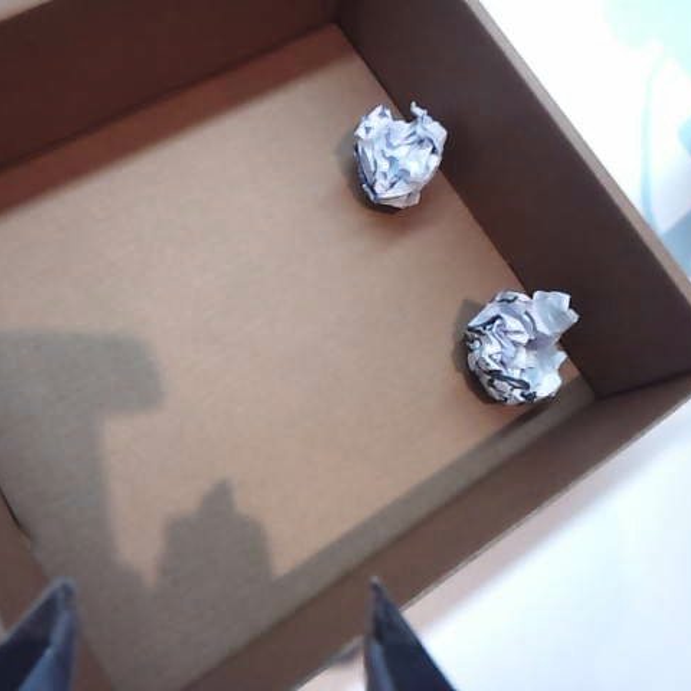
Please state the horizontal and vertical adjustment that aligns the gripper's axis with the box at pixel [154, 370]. left: 3.7 cm; down: 3.7 cm
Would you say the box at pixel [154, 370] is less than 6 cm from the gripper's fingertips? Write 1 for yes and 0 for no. 0
